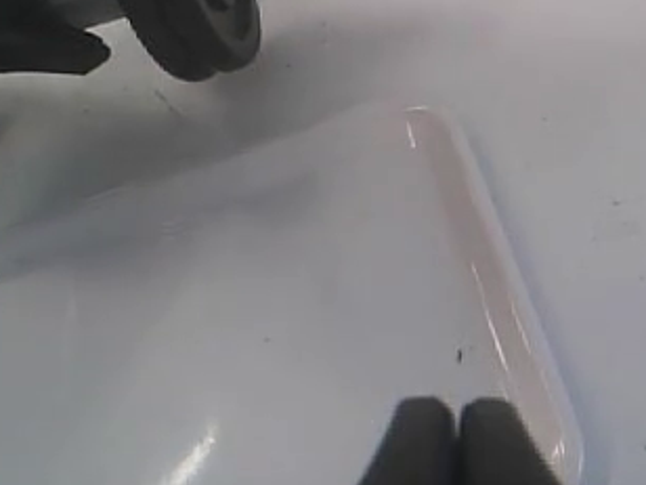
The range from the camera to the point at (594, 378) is 34.7 cm.
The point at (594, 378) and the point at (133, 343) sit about 17.5 cm from each other.
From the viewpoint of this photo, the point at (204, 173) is 44.6 cm away.
